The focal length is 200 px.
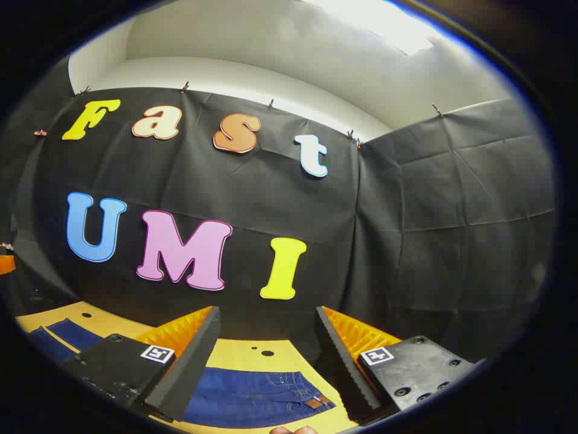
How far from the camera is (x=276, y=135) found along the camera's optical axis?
2.732 feet

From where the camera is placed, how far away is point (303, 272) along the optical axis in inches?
31.97

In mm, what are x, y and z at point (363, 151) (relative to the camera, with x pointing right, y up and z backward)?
(461, 444, -1044)

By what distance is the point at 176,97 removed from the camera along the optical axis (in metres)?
0.677

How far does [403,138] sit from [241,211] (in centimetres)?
93.8

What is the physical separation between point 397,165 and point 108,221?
1351 millimetres

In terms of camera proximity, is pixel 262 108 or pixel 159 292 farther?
pixel 262 108

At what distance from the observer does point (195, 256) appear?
0.643 meters

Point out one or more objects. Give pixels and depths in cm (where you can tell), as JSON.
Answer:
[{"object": "square black-and-white markers", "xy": [157, 354]}, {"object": "yellow table", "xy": [253, 349], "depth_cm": 61.0}, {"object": "jeans", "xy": [253, 395]}]

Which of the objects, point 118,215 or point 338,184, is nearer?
point 118,215

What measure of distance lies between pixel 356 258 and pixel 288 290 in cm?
38.4

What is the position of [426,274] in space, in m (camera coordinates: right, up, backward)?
(0.587, -0.262, -0.624)

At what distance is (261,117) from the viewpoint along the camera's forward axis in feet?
2.699

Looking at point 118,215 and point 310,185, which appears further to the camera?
point 310,185

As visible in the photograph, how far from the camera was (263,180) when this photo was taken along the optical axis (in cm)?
77.8

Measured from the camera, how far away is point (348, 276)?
91.8 cm

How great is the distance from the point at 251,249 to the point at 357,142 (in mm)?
961

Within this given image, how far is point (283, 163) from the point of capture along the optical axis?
0.831 m
